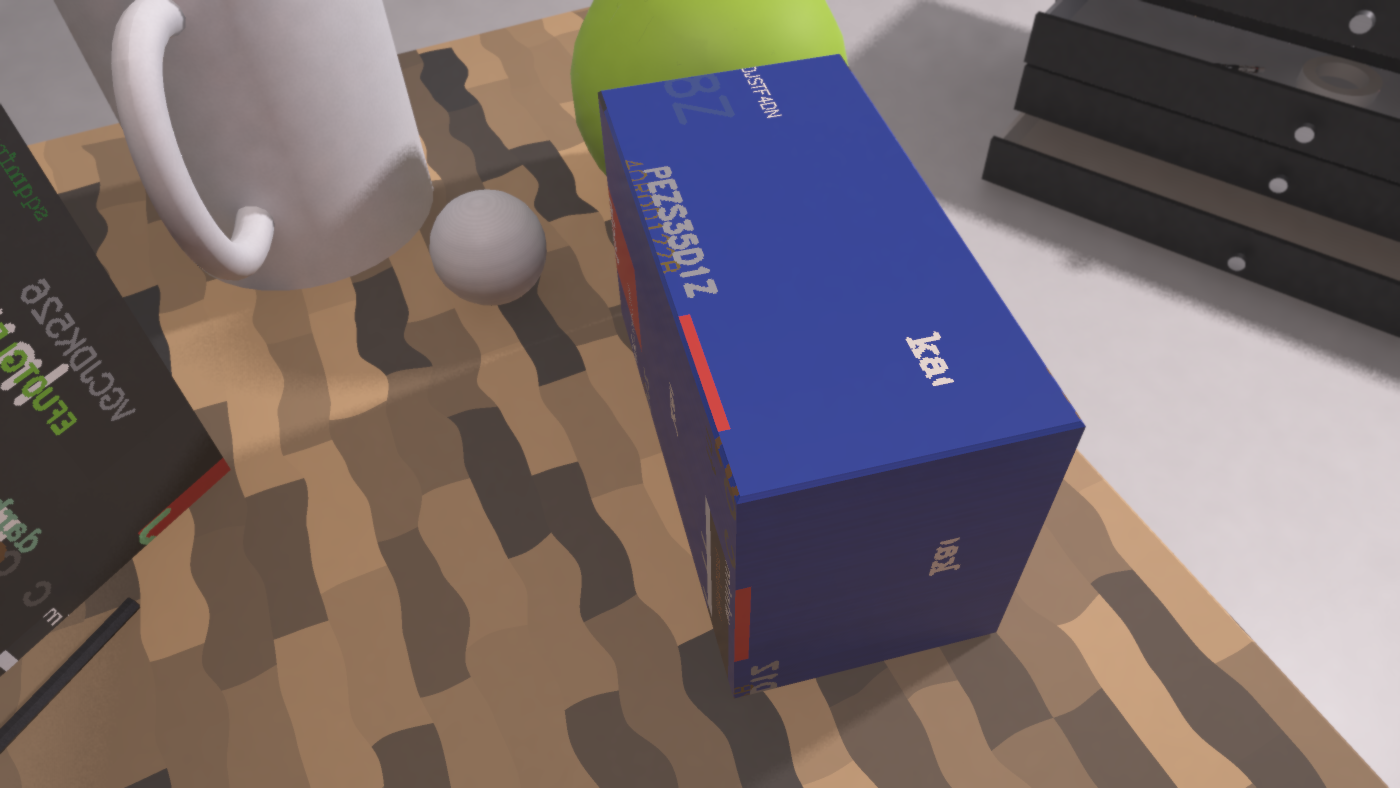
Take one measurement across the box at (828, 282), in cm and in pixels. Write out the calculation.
Physical size ≈ 13.9 cm
Edges: (765, 65), (934, 647)
Size in the image = sqrt((934 - 765)^2 + (647 - 65)^2) = 606 px
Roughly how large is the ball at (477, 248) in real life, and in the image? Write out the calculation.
Physical size ≈ 3.1 cm
Edges: (430, 248), (546, 248)
Size in the image = 546 - 430 = 116 px
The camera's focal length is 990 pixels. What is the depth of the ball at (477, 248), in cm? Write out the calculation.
Distance from the camera = focal length * physical size / size in the image = 990 * 3.1 / 116 = 26.5 cm
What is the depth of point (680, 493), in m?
0.231
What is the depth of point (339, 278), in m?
0.300
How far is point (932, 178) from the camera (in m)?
1.744
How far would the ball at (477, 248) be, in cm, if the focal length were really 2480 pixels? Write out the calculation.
Distance from the camera = focal length * physical size / size in the image = 2480 * 3.1 / 116 = 66.3 cm
